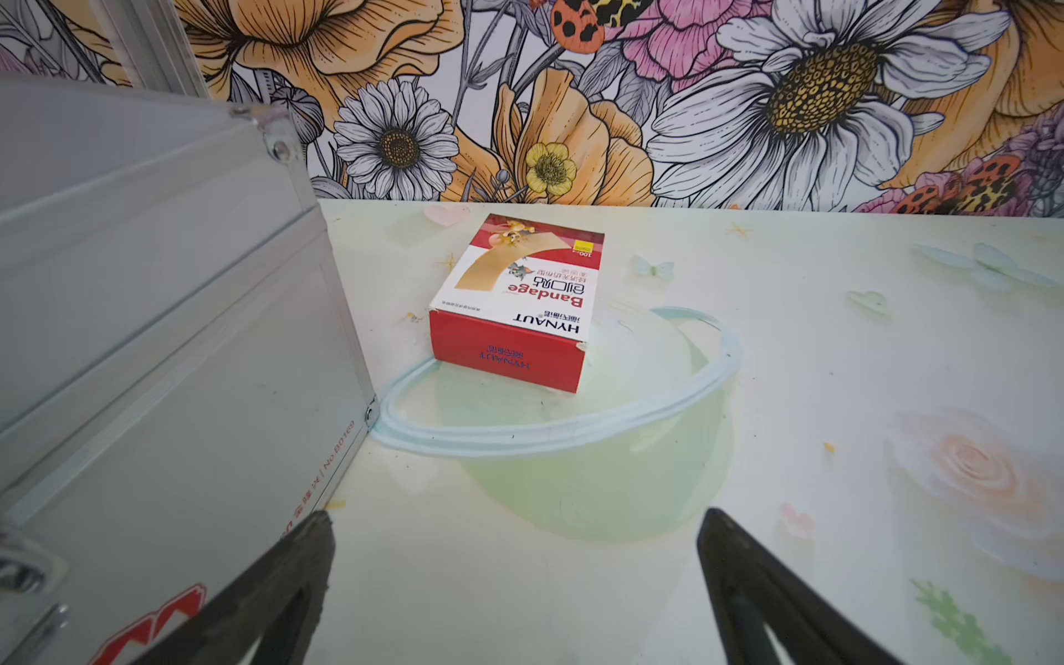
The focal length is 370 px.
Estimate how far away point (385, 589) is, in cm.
16.6
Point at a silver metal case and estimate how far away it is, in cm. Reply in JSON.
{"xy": [161, 322], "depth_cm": 9.9}
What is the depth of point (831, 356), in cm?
28.9
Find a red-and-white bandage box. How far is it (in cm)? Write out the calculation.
Position in the image: (518, 300)
Edge pixels: (442, 286), (591, 313)
Span in pixels = sqrt((591 - 442)^2 + (313 - 286)^2) = 151 px
Real span ≈ 10.1 cm
Depth = focal length * real span / span in pixels = 370 * 10.1 / 151 = 24.7 cm
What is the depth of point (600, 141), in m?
0.41
